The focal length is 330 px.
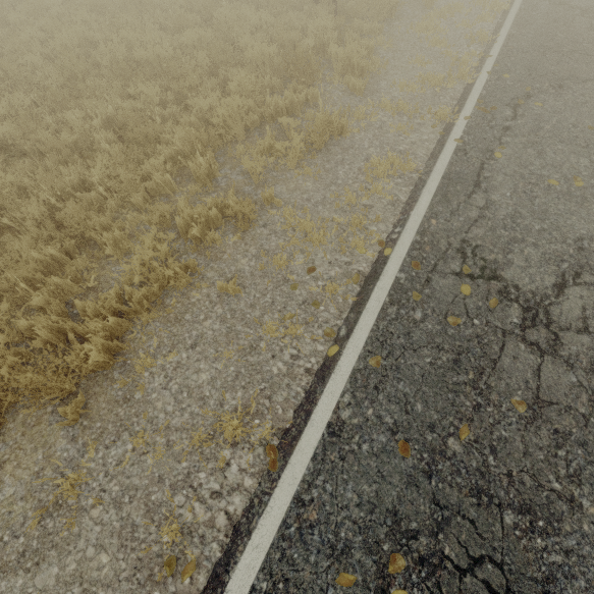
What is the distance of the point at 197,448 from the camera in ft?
10.7

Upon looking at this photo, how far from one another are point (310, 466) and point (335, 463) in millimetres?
235

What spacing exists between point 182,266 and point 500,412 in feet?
12.8

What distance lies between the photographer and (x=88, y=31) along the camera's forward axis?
7366 mm

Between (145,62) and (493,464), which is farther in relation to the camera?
(145,62)

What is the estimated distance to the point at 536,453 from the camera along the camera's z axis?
298cm

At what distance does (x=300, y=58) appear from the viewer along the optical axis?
20.2 ft

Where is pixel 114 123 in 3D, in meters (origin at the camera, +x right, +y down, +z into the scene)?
(-3.50, -3.34, 6.24)

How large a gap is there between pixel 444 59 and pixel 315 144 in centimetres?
468

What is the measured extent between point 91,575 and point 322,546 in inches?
76.1

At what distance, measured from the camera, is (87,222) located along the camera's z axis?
459cm

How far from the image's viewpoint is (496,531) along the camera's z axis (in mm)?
2703

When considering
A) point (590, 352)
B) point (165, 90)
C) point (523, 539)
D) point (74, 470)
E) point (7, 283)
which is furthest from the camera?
point (165, 90)

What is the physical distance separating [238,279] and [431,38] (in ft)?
27.0

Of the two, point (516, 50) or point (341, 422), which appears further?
point (516, 50)

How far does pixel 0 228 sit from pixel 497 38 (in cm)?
1090

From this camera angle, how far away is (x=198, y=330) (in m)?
3.91

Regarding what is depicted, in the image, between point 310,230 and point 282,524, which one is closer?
point 282,524

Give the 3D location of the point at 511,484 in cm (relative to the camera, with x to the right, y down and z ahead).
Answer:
(188, 163, 286)

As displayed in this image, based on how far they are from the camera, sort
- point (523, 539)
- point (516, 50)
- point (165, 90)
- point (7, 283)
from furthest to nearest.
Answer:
point (516, 50) > point (165, 90) > point (7, 283) > point (523, 539)

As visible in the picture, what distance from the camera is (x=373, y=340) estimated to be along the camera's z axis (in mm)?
3641

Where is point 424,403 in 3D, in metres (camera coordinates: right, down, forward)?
(1.27, 1.06, 3.25)

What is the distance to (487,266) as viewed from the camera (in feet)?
13.4
